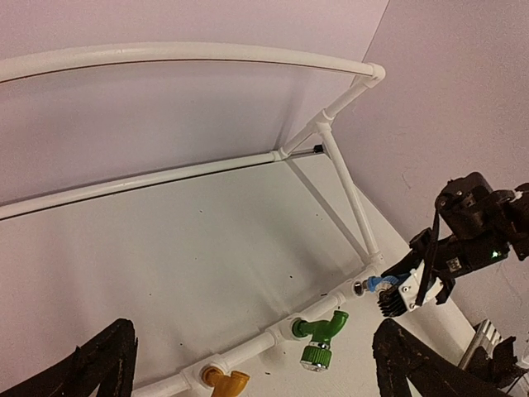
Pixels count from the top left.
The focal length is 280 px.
If the arm is centered on the yellow faucet at pixel 226,386 and needs to be centered on the green faucet at pixel 316,356, does it move right or left in the camera view?
(A) right
(B) left
A
To carry something from the green faucet at pixel 316,356 over to the yellow faucet at pixel 226,386, which direction in the camera image does the arm travel, right or left?
(A) right
(B) left
B
